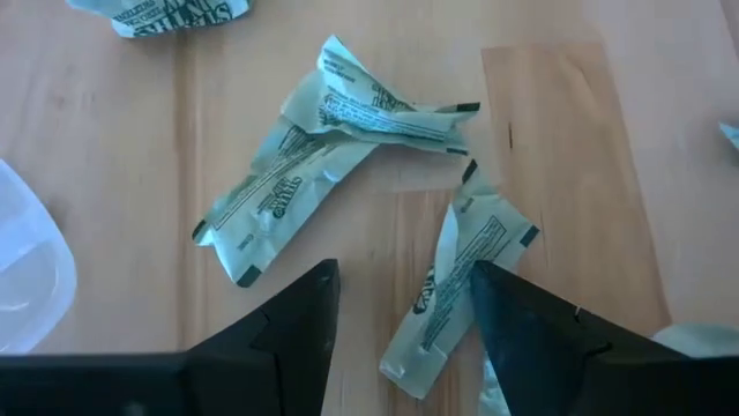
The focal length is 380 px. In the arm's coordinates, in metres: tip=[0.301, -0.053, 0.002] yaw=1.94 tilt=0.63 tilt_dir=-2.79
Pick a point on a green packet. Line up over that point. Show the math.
Green packet: pixel (304, 162)
Going straight down, the gripper lands at: (407, 277)
Error right in the picture ≈ -0.030 m
Error up in the picture ≈ 0.032 m
Picture right, in the arm's axes = (cos(yaw), sin(yaw)) = (cos(1.94), sin(1.94)) = (-0.361, 0.933)
Picture up, in the arm's axes = (-sin(yaw), cos(yaw)) = (-0.933, -0.361)
Move = error right × picture right + error up × picture up = -0.030 × (-0.361, 0.933) + 0.032 × (-0.933, -0.361) = (-0.019, -0.040) m
Target = tip + move = (0.301, -0.053) + (-0.019, -0.040) = (0.282, -0.093) m
Length of the move = √((-0.019)² + (-0.040)²) = 0.044 m
Already lined up (within 0.02 m)? 0.044 ≥ 0.02, so no
